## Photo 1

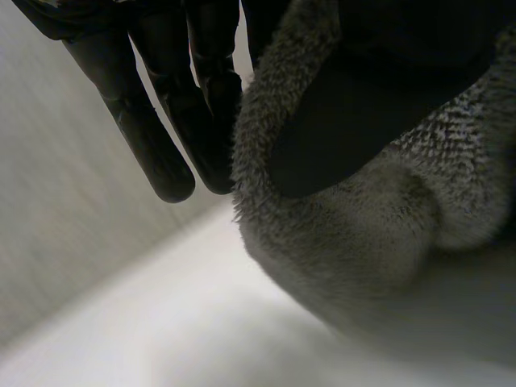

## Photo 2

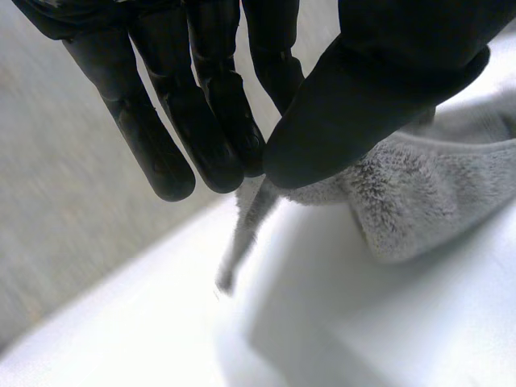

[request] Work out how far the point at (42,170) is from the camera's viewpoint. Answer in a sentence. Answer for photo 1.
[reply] The z-distance from the camera to the point at (42,170) is 457 millimeters.
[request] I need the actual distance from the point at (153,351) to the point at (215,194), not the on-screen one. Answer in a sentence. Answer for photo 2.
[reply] The direct distance between the point at (153,351) and the point at (215,194) works out to 419 millimeters.
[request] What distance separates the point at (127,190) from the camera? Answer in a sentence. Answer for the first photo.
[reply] From where the picture was taken, the point at (127,190) is about 520 millimeters away.
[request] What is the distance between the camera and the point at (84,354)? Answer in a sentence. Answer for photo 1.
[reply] The distance from the camera to the point at (84,354) is 340 millimeters.
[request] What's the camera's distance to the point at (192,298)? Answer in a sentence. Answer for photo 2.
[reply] From the look of it, the point at (192,298) is 390 millimeters from the camera.
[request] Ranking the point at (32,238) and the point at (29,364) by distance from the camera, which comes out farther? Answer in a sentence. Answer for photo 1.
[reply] Comparing the point at (29,364) and the point at (32,238), the more distant object is the point at (32,238).
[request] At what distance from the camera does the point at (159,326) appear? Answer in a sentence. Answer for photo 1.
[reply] The distance between the lens and the point at (159,326) is 321 millimeters.
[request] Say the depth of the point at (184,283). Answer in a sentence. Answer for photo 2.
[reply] From the look of it, the point at (184,283) is 439 millimeters from the camera.
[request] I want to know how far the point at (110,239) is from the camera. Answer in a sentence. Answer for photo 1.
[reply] The range from the camera to the point at (110,239) is 506 millimeters.
